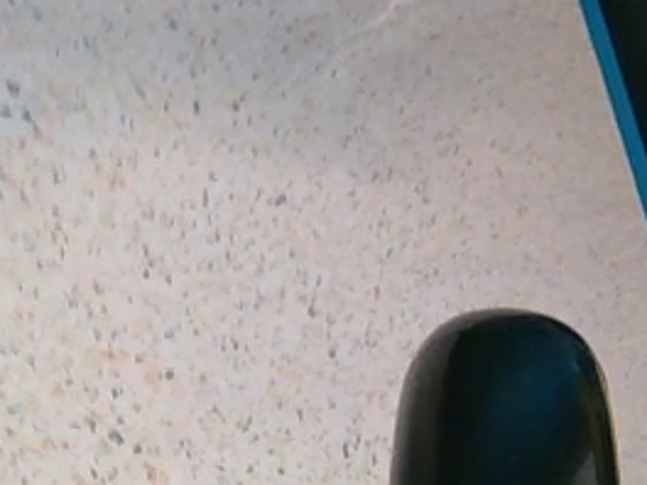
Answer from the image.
<question>What's the difference between how far point x=28, y=424 is and how far point x=425, y=442 is from the camera, in cm? Round it.</question>
<answer>Just about 19 centimeters.</answer>
<question>Is point x=302, y=361 or is point x=373, y=221 the farther one from the camera?</question>
<answer>Looks like point x=373, y=221.</answer>
<question>Distance of point x=226, y=280 from the lens, in cm? Round it.</question>
<answer>34 centimeters, roughly.</answer>
<question>How far apart are point x=226, y=280 and point x=263, y=449 in real space, point to point, in cm? Round it.</question>
<answer>Roughly 6 centimeters.</answer>
<question>Quick sanity check: point x=91, y=184 more than 20 centimeters out from the camera? True or false?</question>
<answer>true</answer>
